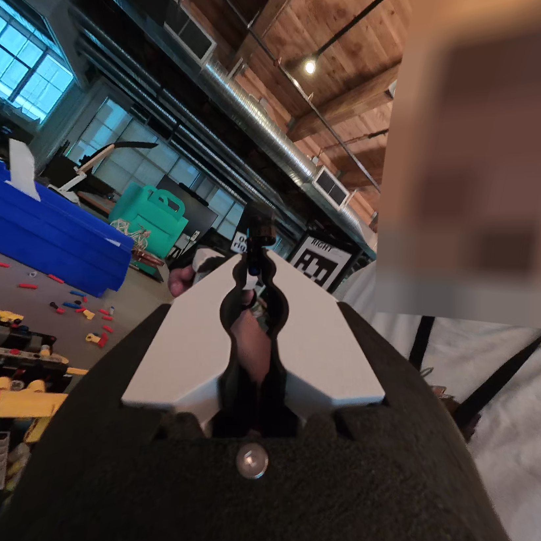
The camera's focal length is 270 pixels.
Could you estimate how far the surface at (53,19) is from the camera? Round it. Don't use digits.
Three hundred ninety-seven centimetres

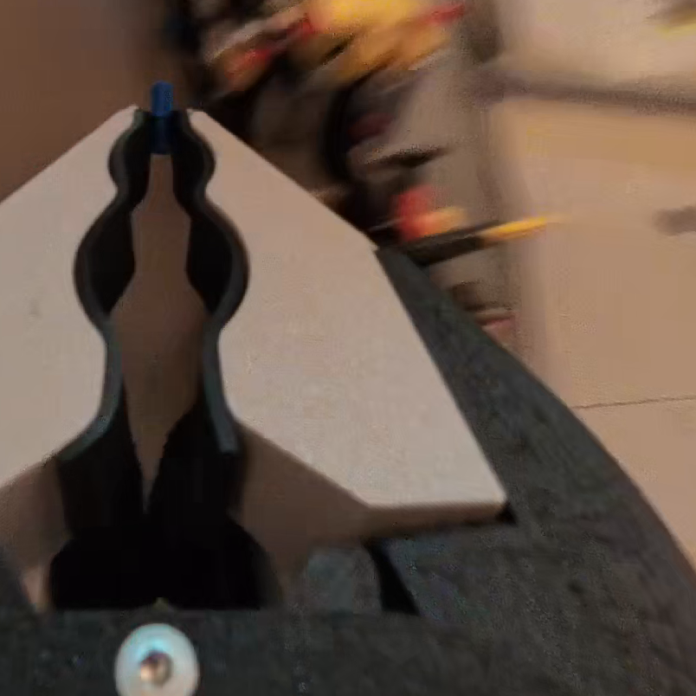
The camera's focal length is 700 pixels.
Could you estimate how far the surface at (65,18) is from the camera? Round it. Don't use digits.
Twenty-one centimetres

